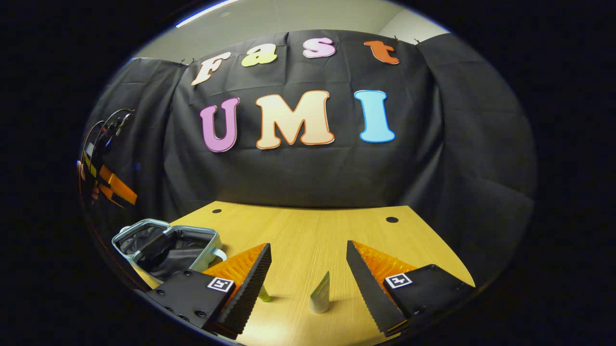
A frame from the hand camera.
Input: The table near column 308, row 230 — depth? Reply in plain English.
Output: That's 57.4 cm.
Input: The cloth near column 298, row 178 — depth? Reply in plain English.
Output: That's 73.5 cm.
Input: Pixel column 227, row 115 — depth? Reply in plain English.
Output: That's 66.0 cm.
